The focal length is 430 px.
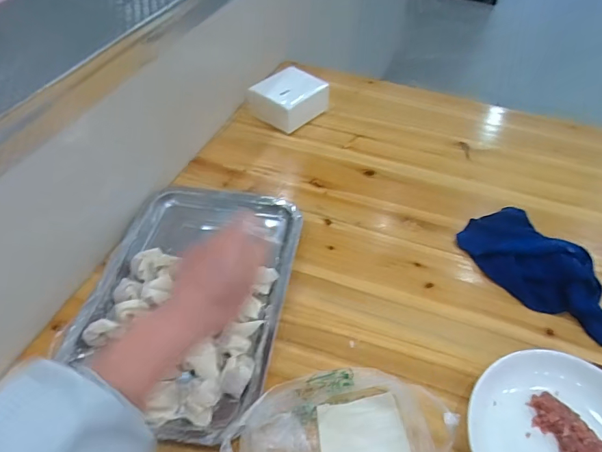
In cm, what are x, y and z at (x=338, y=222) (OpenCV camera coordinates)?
(5.2, -0.5, 58.6)

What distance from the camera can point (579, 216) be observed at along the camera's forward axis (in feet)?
2.226

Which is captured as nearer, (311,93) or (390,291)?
(390,291)

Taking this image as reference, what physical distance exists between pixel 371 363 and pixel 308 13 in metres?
2.213

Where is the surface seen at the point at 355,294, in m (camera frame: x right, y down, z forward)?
(0.065, 0.080, 0.508)

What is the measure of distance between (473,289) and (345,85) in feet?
1.566

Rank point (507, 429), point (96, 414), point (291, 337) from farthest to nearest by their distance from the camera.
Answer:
point (291, 337), point (507, 429), point (96, 414)

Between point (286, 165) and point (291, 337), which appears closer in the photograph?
point (291, 337)

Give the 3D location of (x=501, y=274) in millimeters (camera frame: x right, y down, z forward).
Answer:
(250, 61, 520)

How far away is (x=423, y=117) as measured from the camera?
757 millimetres

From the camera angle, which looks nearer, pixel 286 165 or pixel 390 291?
pixel 390 291

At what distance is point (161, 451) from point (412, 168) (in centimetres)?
49.1

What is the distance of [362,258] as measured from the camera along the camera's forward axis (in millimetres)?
544

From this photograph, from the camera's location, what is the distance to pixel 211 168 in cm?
64.9

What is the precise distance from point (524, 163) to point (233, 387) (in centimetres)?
56.2

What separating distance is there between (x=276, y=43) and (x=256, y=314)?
1.986 feet

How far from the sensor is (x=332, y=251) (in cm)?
54.9

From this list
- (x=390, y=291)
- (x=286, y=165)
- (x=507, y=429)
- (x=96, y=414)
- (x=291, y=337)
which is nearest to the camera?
(x=96, y=414)

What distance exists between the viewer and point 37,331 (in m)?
0.493

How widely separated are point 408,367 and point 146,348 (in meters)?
0.263

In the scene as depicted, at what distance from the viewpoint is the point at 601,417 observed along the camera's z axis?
38.7cm

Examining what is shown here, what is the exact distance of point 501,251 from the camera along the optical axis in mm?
525

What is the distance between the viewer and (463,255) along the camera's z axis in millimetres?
542
